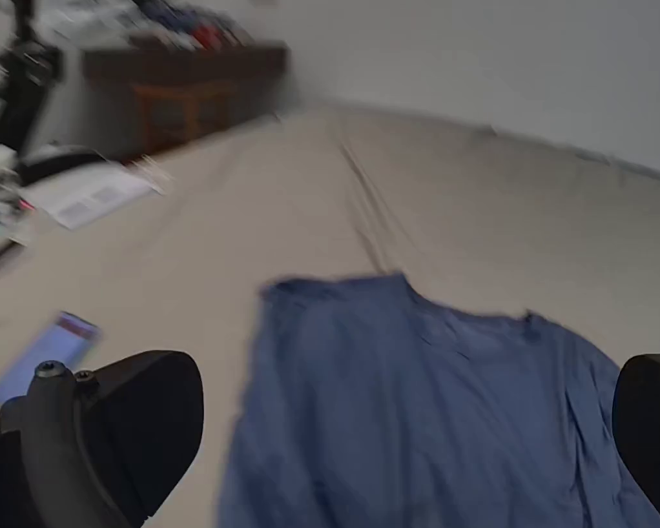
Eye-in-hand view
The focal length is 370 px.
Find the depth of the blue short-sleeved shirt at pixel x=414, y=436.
31.8 centimeters
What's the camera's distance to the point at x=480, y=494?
26.6 centimeters
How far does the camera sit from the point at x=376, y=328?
42.3 centimeters
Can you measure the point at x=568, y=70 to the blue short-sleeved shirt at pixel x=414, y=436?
125.8 centimeters
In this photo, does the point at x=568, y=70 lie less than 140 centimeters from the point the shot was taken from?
Yes
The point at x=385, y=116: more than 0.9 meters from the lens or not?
Yes
